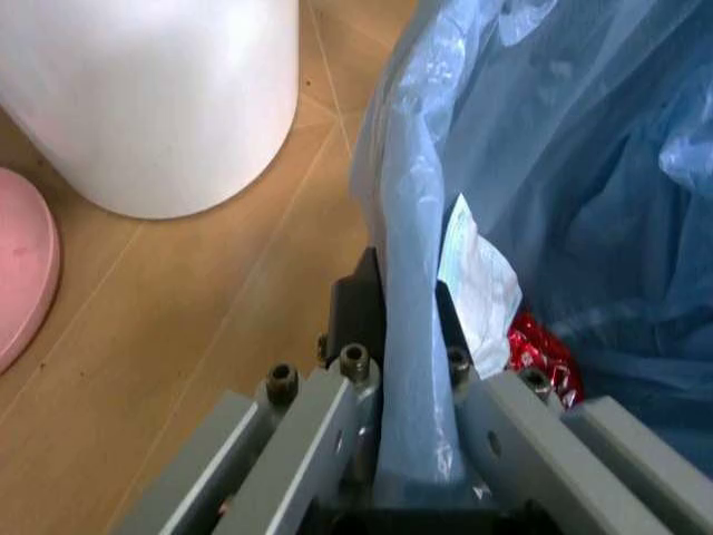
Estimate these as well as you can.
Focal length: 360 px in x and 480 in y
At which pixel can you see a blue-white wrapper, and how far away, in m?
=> (x=477, y=279), 0.182 m
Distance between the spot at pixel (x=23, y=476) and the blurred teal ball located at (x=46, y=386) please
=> I don't see the blurred teal ball anywhere in the frame.
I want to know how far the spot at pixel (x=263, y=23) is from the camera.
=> 0.343 m
